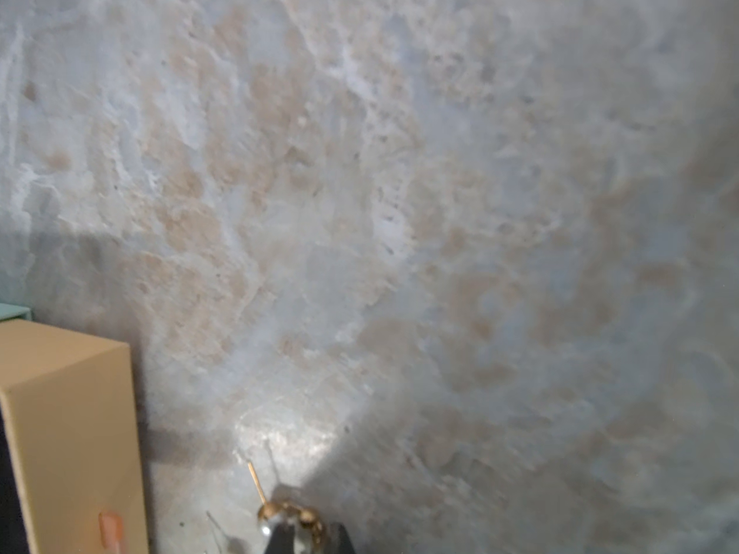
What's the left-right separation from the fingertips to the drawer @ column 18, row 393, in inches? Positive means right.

-2.3

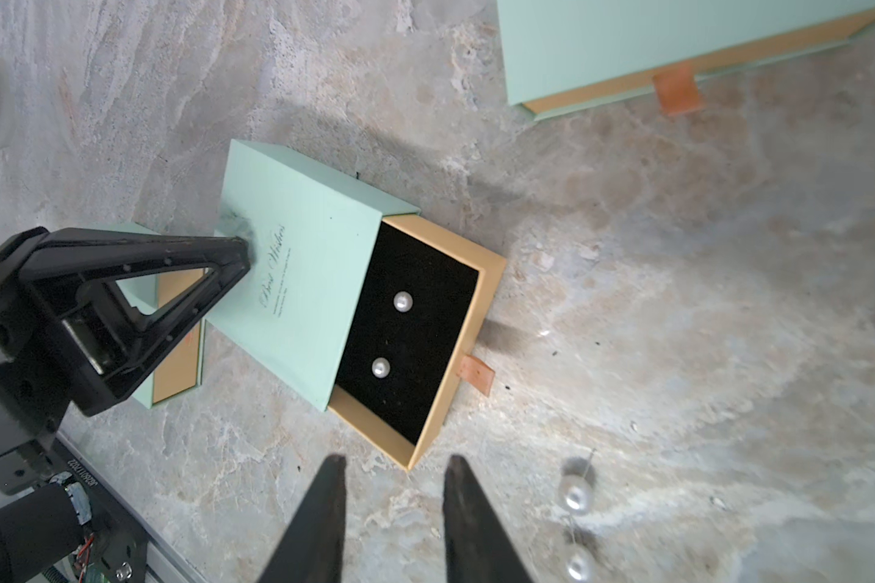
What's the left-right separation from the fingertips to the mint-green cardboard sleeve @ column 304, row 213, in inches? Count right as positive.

-1.7

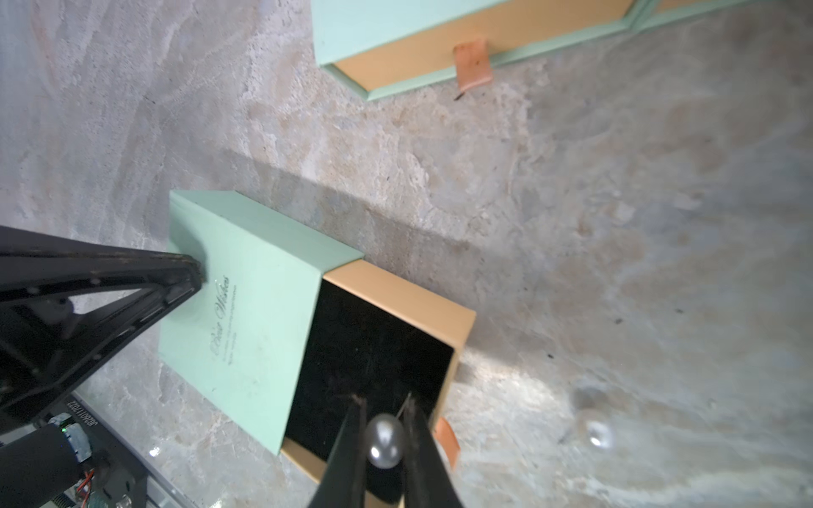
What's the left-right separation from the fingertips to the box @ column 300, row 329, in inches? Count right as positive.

-1.4

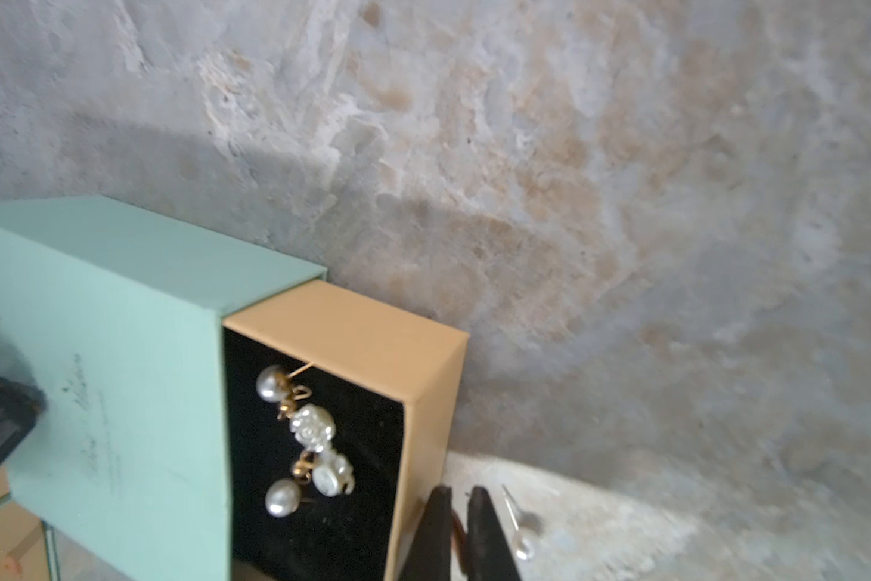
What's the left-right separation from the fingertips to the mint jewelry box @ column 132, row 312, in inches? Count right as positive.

-2.9

